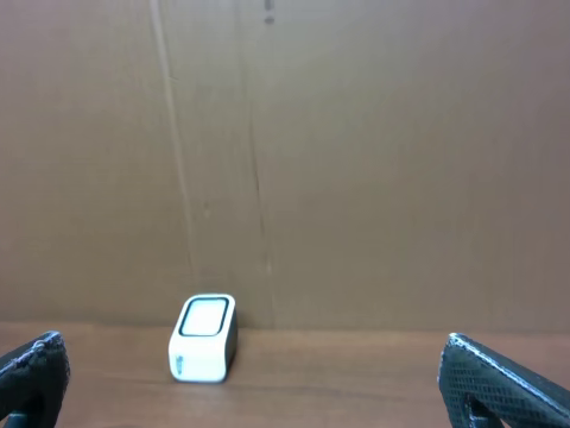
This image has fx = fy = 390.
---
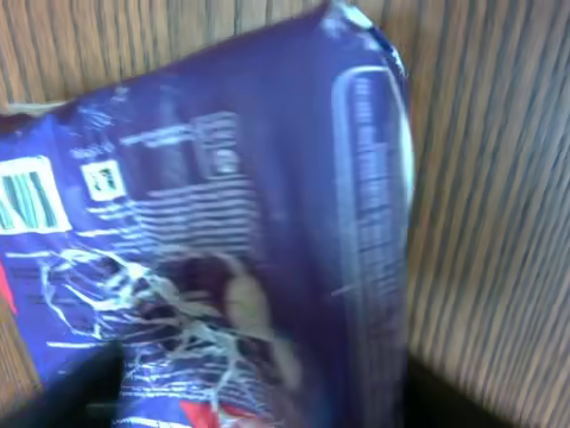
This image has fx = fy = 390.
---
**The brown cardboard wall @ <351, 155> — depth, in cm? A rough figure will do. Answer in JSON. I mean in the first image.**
{"estimate_cm": 62}

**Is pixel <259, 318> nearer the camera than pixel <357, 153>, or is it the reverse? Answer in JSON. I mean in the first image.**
{"estimate": "pixel <357, 153>"}

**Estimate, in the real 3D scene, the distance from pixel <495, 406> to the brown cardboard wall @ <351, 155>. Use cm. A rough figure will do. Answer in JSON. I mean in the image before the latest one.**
{"estimate_cm": 56}

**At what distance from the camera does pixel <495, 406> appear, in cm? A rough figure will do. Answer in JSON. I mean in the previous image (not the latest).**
{"estimate_cm": 8}

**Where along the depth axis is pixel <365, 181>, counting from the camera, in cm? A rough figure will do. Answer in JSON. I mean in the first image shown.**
{"estimate_cm": 62}

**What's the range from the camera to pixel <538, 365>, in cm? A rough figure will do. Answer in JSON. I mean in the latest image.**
{"estimate_cm": 14}

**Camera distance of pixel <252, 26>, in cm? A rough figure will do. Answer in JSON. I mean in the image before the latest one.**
{"estimate_cm": 60}

